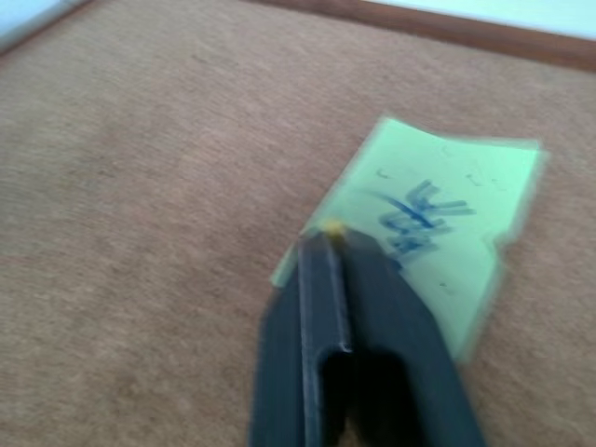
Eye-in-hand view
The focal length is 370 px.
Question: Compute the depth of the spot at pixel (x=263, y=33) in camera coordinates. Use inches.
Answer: Roughly 7.2 inches

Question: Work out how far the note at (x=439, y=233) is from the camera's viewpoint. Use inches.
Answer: Roughly 4.0 inches

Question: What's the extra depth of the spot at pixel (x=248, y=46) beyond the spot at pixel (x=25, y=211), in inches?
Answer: Roughly 1.7 inches

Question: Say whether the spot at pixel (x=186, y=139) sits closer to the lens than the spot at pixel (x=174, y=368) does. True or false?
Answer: False

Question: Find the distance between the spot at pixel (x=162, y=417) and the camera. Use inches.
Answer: Roughly 3.4 inches

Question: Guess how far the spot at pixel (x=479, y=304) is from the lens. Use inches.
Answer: Roughly 3.5 inches

